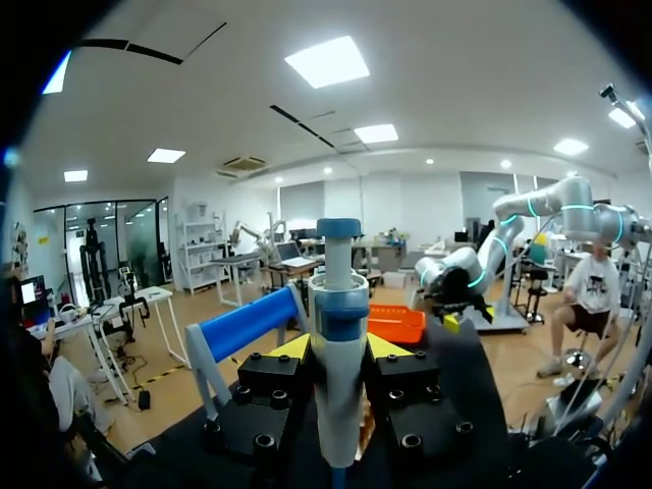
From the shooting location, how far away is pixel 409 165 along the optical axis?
4.427 m

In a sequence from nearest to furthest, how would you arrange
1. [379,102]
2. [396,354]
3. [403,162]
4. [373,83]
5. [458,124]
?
[396,354] < [373,83] < [379,102] < [458,124] < [403,162]

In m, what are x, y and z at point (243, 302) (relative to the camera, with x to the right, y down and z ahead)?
(-1.568, 0.788, 3.356)

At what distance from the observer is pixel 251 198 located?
5648 millimetres

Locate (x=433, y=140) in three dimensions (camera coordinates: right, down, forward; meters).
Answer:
(1.668, -1.998, 3.103)

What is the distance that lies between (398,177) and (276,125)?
348.2 centimetres

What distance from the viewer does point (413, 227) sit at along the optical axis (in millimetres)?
5117

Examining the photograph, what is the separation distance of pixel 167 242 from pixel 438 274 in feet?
19.976

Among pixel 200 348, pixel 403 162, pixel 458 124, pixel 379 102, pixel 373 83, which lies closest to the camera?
pixel 200 348

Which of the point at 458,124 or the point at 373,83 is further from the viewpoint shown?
the point at 458,124

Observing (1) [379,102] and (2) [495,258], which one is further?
(1) [379,102]

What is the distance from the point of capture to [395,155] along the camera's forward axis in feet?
12.450

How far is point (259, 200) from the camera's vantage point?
234.16 inches

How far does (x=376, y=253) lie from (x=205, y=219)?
391.3 cm

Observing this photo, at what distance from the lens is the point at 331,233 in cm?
8.0

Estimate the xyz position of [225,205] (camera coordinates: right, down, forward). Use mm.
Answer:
(-2808, -1262, 4846)

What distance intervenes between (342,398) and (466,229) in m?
5.603

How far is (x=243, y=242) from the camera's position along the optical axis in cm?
526.3

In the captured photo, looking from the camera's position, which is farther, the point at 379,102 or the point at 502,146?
the point at 502,146

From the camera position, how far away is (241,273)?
4.937 m

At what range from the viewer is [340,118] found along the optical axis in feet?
8.236

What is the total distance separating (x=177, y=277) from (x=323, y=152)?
13.555 ft

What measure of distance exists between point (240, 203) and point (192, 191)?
1.536 meters
